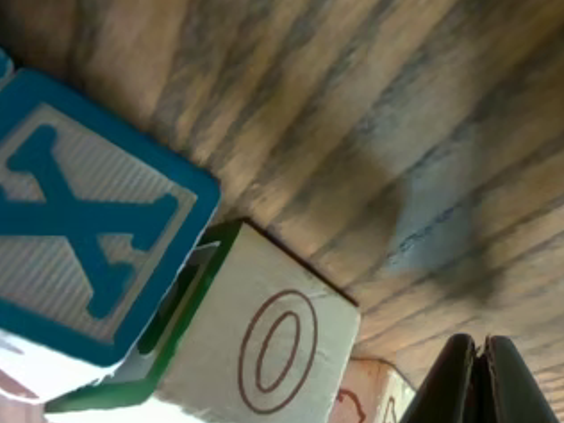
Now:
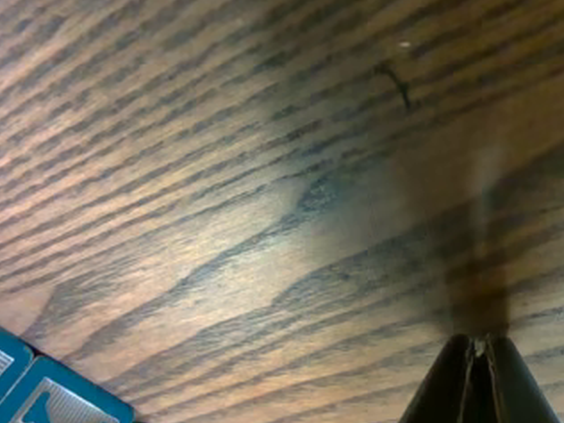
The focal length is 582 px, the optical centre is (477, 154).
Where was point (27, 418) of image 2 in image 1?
[17, 163]
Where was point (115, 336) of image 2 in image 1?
out of view
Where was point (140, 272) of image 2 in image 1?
out of view
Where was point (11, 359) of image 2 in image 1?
out of view
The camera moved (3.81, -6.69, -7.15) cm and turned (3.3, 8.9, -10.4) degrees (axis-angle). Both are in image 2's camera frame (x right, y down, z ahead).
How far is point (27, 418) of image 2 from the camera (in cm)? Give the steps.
Match in image 1: (17, 163)
Lens distortion: too large to triangulate
Estimated depth ≈ 13.2 cm
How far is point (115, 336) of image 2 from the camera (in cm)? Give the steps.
Match in image 1: out of view, so can't triangulate
Estimated depth ≈ 12.4 cm
